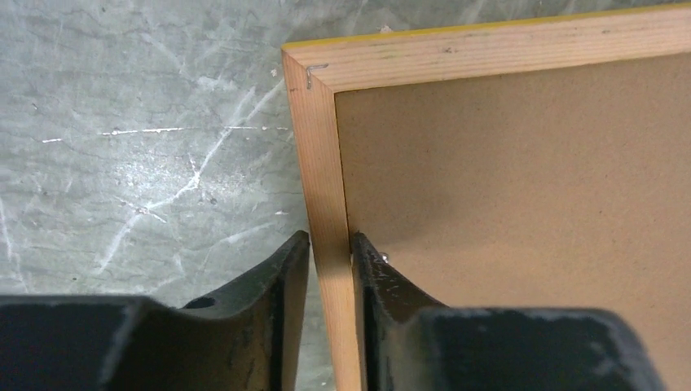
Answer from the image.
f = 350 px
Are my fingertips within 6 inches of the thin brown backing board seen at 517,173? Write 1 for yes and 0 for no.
1
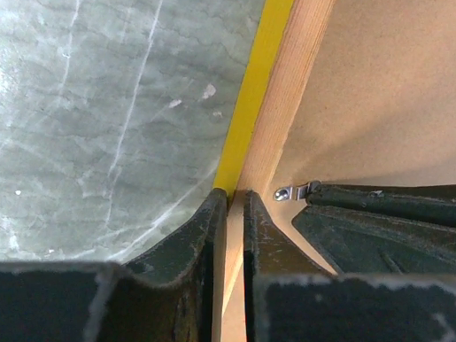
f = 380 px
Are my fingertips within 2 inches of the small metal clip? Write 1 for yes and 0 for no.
1
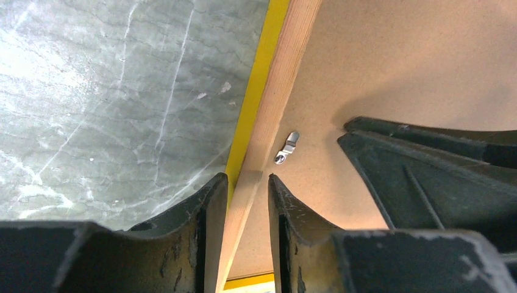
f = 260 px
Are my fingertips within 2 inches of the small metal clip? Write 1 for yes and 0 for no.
1
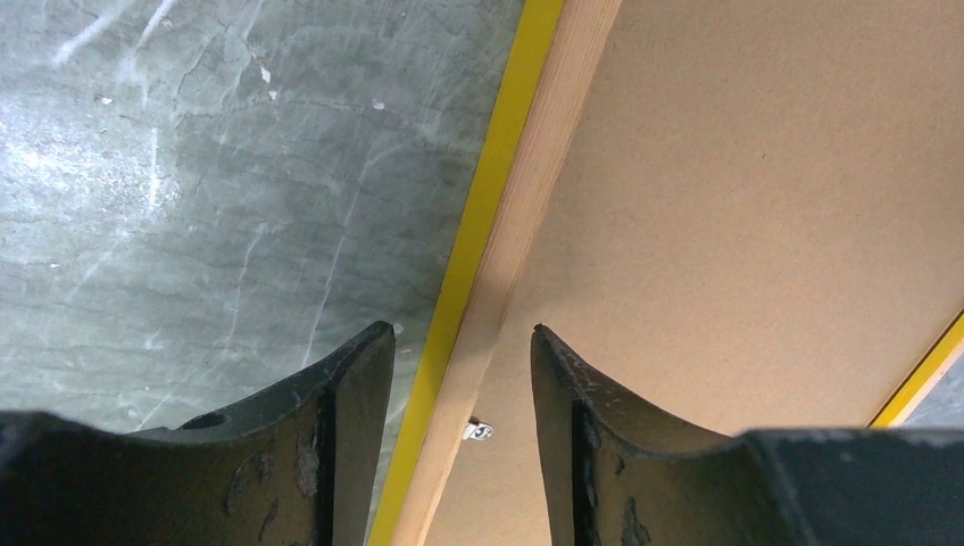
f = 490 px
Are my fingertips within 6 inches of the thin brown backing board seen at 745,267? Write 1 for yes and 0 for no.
1
